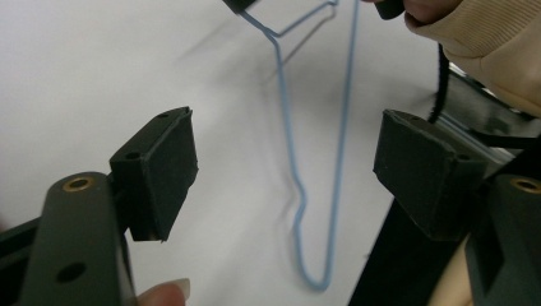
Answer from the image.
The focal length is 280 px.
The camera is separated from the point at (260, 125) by 26.6 centimeters.
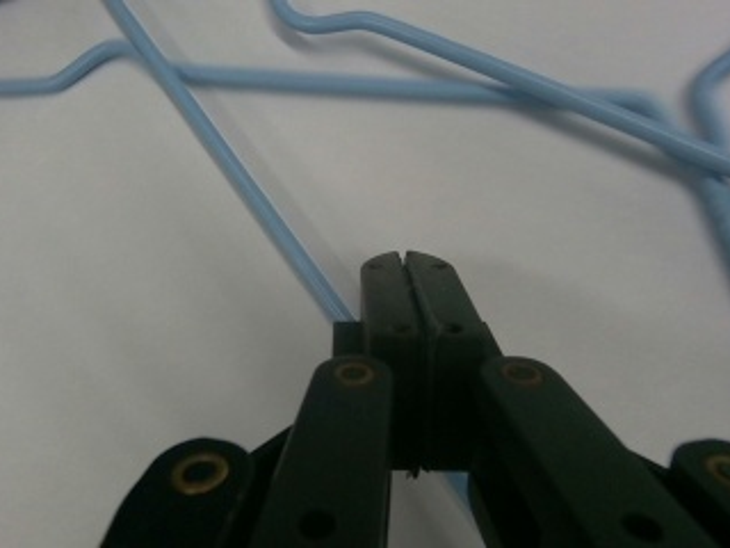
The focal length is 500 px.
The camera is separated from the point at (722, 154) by 10.9 centimeters.
